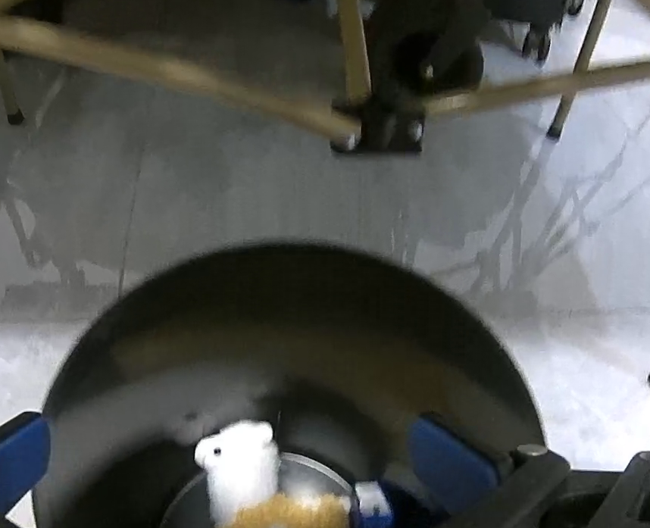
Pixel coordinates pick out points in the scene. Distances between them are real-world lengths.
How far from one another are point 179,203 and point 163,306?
0.414m

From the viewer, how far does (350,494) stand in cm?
46.3

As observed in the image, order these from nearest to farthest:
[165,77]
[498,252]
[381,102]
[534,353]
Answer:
1. [165,77]
2. [381,102]
3. [534,353]
4. [498,252]

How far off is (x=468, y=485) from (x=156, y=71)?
8.33 inches

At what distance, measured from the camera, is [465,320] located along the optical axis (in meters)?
0.267

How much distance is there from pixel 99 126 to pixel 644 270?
78.2cm

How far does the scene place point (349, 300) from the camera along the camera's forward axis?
0.983 feet

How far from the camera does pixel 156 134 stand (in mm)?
734

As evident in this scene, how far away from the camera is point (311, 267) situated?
0.288 meters

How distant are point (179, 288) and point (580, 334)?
0.509 metres

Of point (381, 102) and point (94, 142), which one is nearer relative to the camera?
point (381, 102)

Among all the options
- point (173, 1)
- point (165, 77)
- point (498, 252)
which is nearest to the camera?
point (165, 77)

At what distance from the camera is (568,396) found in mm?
558

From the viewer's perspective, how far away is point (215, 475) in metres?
0.397

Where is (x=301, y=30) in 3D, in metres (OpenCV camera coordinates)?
(-0.032, -0.413, 0.946)

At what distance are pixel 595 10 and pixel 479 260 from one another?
0.393 metres

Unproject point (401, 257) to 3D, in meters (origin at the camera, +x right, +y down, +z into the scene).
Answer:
(0.088, -0.008, 0.648)

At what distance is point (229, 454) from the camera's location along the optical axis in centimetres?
39.6

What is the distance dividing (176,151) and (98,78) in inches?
9.21

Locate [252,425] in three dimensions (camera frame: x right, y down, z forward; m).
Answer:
(-0.051, 0.119, 0.403)

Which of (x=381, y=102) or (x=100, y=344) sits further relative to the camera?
(x=381, y=102)

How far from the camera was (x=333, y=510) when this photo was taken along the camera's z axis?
396mm

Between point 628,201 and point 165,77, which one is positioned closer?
point 165,77
